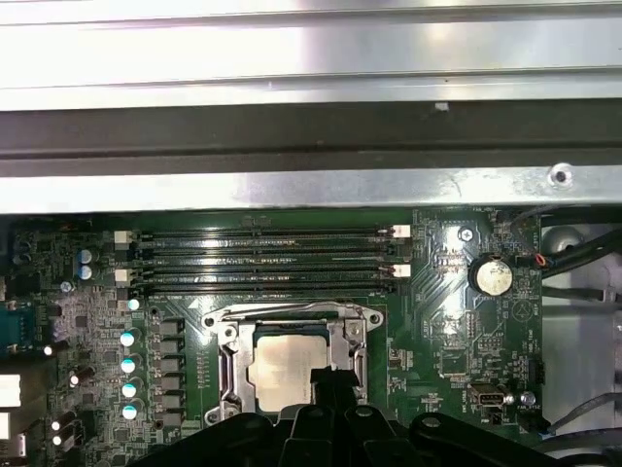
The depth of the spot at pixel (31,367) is 8.0 inches.
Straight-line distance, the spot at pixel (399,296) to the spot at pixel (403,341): 1.1 inches.
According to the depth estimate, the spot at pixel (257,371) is 8.5 inches from the camera.
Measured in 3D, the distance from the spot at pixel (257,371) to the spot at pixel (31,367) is 4.7 inches.
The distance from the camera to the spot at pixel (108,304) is 8.7 inches.
